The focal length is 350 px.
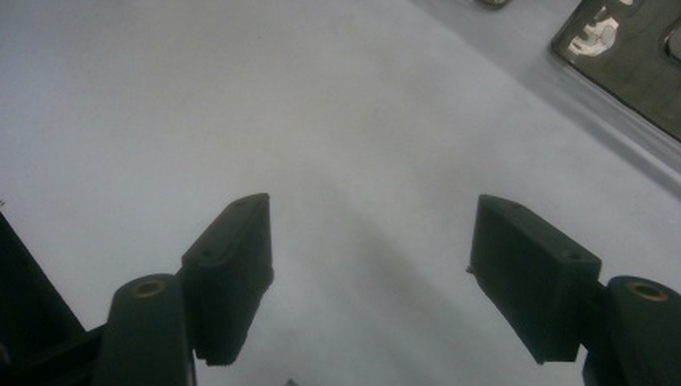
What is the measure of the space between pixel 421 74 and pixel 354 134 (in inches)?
1.91

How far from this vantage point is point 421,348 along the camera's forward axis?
0.137 m

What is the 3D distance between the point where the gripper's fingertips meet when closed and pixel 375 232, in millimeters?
41

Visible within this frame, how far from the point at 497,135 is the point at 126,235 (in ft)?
0.570

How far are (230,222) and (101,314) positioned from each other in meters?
0.098

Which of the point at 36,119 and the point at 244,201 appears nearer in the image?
the point at 244,201

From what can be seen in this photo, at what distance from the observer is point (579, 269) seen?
0.064 m

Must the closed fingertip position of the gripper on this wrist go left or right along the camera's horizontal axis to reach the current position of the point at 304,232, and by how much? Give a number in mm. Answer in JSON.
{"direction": "left", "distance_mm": 24}

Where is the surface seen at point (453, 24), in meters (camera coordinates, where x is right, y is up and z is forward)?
(0.061, 0.090, 0.187)

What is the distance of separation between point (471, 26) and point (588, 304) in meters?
0.166

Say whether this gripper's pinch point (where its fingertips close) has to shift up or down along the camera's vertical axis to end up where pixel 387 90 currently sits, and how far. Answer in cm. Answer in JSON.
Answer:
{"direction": "up", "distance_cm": 5.7}

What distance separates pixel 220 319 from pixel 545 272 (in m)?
0.065

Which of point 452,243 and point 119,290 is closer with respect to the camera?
point 119,290

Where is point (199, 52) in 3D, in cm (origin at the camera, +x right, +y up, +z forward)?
(-7.2, 7.2, 17.9)

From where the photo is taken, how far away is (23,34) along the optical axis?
0.180 metres

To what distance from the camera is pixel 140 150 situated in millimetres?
161

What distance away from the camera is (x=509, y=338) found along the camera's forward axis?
0.456 feet

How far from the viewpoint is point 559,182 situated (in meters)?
0.160

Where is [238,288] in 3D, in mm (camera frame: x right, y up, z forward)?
(-22, -20, 74)

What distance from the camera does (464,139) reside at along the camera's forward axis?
0.166 m

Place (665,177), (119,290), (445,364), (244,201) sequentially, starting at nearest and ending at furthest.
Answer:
(119,290), (244,201), (445,364), (665,177)

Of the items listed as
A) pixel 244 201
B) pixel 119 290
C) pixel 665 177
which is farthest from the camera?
pixel 665 177

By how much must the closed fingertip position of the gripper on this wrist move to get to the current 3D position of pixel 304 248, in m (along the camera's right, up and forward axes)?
(-0.024, -0.017, 0.036)

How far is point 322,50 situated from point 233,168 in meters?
0.076

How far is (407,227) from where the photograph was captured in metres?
0.152

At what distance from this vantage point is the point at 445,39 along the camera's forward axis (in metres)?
0.184

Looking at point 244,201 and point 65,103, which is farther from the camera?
point 65,103
